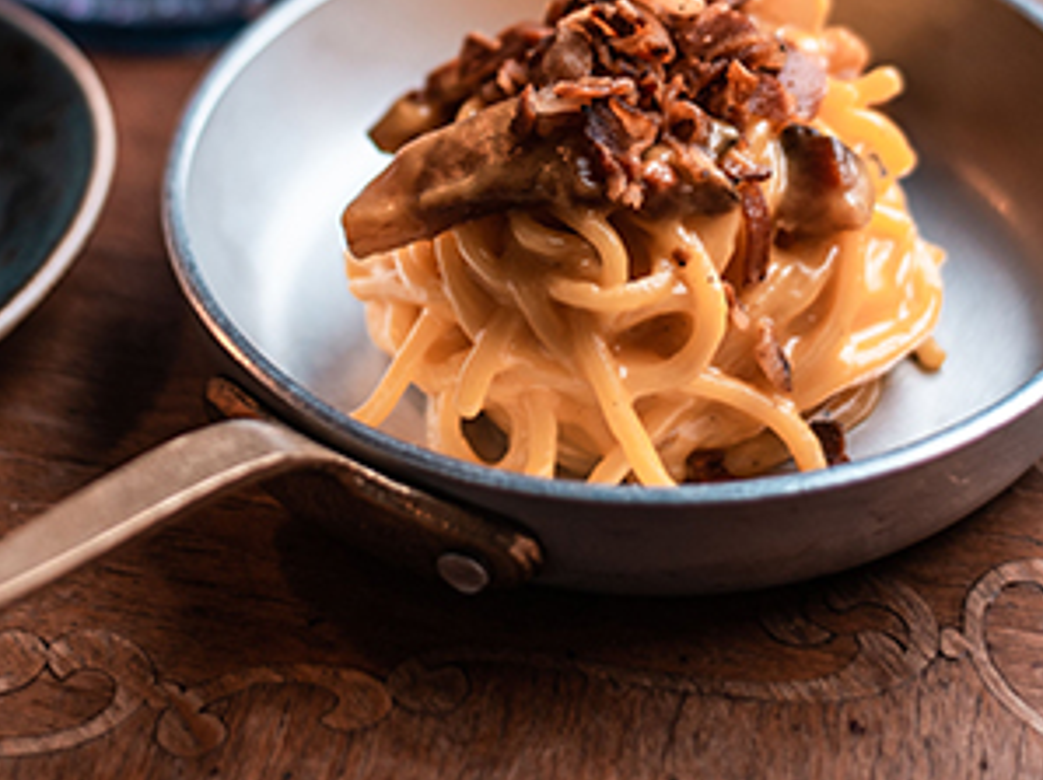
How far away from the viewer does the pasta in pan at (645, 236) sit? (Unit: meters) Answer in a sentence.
Seen from the camera, the pasta in pan at (645, 236) lies at a depth of 0.465 m.
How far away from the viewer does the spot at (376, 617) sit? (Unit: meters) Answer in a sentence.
Seen from the camera, the spot at (376, 617) lies at a depth of 0.457 m.
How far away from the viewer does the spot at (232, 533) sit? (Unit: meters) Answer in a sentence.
Seen from the camera, the spot at (232, 533) lies at a depth of 0.471 m.
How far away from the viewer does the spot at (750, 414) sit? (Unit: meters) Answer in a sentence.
Seen from the camera, the spot at (750, 414) lies at a depth of 0.466 m.
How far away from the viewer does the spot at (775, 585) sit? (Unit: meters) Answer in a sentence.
Seen from the camera, the spot at (775, 585) lies at a depth of 0.455 m.
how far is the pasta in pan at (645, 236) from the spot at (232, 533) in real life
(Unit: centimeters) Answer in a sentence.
distance from the spot at (232, 533) to the pasta in pan at (645, 236) is roughly 7.1 cm
